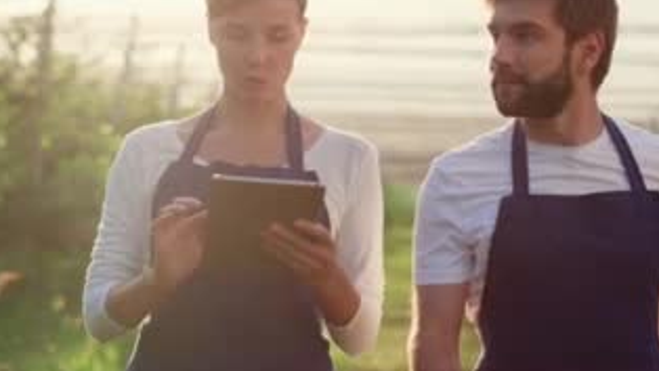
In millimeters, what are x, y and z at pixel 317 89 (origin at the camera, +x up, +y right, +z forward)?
(1833, -219, 28971)

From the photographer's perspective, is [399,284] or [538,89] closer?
[538,89]

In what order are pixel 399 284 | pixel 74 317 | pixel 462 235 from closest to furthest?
pixel 462 235
pixel 74 317
pixel 399 284

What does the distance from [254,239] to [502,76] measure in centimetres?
56

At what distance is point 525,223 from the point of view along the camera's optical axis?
9.32 feet

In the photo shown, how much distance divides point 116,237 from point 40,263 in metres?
11.4

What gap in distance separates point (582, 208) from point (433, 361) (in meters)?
0.42

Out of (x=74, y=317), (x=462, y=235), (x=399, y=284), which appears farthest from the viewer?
(x=399, y=284)

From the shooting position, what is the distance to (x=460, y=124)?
34807mm

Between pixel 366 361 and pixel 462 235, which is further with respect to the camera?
pixel 366 361

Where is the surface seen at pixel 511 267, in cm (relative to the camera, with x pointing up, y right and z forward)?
(-15, 34, 284)

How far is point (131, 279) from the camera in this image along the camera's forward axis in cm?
291

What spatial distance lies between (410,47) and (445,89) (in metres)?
5.44

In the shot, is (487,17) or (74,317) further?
(74,317)

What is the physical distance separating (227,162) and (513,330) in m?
0.63

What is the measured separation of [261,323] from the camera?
284cm

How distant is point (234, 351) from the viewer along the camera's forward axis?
9.29 feet

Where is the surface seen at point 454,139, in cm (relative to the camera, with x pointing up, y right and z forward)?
(114, 309, 3775)

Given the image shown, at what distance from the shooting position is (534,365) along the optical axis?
2827 millimetres

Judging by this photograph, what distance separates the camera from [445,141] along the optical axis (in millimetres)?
38497

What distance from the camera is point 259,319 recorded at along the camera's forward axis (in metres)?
2.84

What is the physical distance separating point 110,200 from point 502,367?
822 millimetres

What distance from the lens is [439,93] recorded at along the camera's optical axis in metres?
28.7
